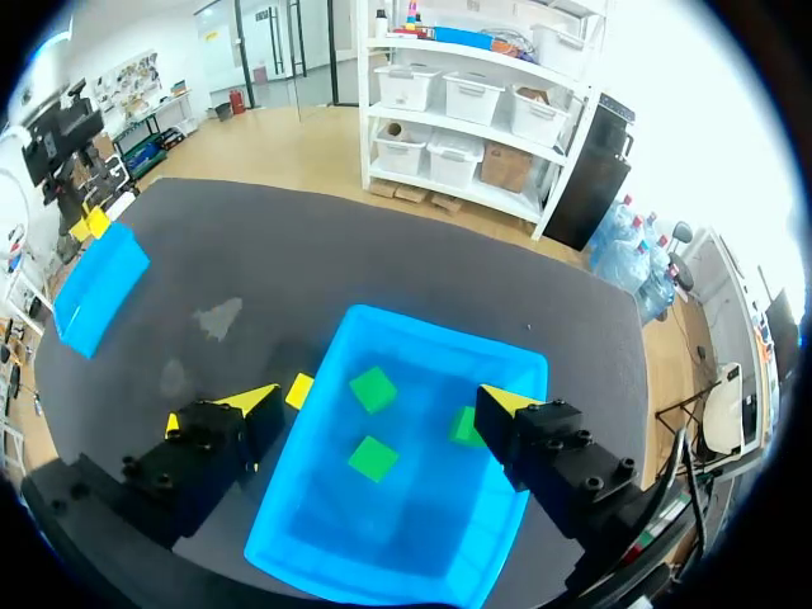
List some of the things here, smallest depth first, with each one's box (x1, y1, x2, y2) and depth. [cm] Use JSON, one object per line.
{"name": "green cube", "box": [349, 436, 398, 482], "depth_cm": 17.7}
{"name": "green cube", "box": [450, 406, 486, 448], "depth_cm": 18.8}
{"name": "green cube", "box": [350, 367, 397, 414], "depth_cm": 21.2}
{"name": "white storage bin", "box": [511, 85, 568, 147], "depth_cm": 90.8}
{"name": "white storage bin", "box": [443, 72, 505, 126], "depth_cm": 95.3}
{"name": "white storage bin", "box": [374, 65, 440, 112], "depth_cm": 101.6}
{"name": "white metal shelf", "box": [368, 103, 567, 165], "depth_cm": 103.3}
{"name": "white storage bin", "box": [428, 132, 485, 189], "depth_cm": 122.7}
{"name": "cardboard box", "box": [481, 141, 533, 193], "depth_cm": 127.1}
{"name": "white storage bin", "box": [374, 123, 431, 175], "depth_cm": 131.8}
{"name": "white metal shelf", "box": [370, 160, 542, 222], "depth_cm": 132.9}
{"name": "red fire extinguisher", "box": [230, 90, 245, 115], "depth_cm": 269.3}

